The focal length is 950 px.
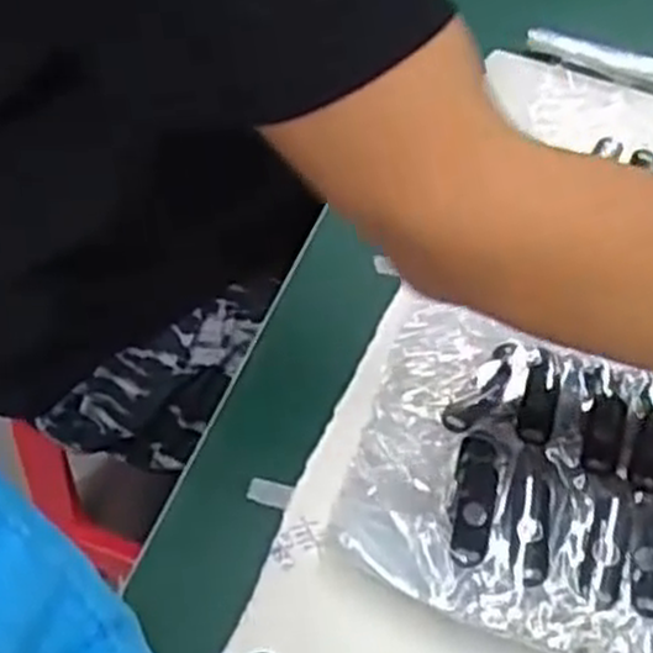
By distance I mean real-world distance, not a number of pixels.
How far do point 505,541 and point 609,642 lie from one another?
0.049 meters

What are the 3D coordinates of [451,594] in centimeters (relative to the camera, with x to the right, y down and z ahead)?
(4.7, 9.9, 37.7)

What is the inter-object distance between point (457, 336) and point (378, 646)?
5.31 inches

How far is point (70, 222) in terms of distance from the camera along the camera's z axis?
0.631 metres

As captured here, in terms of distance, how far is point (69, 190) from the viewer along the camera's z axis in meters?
0.609

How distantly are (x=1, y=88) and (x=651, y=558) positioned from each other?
16.39 inches

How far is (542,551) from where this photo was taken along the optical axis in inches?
14.77

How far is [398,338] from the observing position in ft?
1.482

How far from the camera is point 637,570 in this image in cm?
37.0

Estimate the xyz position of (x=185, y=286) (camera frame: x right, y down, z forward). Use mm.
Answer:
(-97, -29, 652)

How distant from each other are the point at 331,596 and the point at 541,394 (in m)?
0.120

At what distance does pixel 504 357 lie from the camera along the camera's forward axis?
42.4cm

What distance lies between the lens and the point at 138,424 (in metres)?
0.637

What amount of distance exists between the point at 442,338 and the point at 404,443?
2.35 inches

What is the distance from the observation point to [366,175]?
319 mm

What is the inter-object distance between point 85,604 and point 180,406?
36.7cm

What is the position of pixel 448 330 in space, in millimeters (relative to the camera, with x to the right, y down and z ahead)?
(57, 0, 444)

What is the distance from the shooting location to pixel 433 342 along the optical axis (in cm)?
44.5
